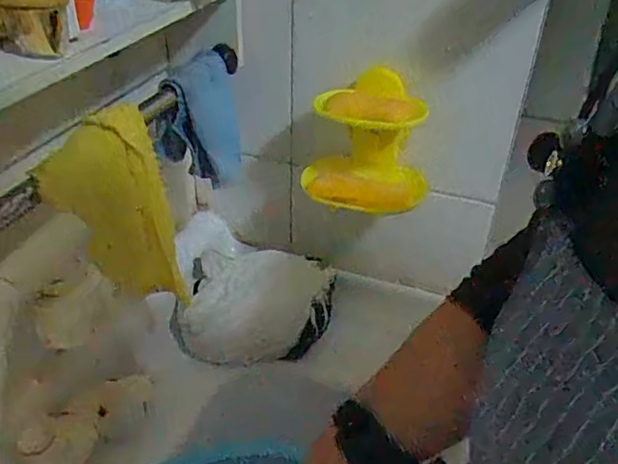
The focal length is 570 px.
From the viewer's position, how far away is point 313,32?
64.8 centimetres

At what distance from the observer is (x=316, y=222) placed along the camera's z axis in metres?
0.78

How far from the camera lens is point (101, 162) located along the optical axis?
0.43 meters

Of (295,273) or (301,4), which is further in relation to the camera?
(295,273)

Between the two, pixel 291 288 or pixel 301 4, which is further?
pixel 291 288

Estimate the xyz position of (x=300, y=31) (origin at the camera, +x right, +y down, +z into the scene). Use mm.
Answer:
(-10, -224, 639)

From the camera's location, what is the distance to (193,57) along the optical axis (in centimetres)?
58.0

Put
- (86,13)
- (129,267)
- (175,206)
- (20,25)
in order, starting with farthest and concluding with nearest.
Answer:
(175,206), (129,267), (86,13), (20,25)

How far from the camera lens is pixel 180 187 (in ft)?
2.46

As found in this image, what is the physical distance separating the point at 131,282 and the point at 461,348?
292 millimetres

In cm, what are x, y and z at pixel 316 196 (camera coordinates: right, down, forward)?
(0.8, -3.7, 61.1)

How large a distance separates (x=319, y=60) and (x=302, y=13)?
65mm

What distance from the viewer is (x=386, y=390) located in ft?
1.49

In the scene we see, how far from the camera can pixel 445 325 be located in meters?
0.46

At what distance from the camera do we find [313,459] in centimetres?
45.3

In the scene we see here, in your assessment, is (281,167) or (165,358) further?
(281,167)

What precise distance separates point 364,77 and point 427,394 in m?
0.33

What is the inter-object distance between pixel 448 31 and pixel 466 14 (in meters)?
0.02

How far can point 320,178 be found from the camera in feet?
2.04

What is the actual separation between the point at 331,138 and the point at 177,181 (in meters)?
0.21

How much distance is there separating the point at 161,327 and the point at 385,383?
11.43 inches

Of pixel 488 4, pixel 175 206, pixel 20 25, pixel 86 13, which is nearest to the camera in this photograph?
pixel 20 25

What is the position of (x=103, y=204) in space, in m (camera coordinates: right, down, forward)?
(-0.165, -0.022, 0.461)
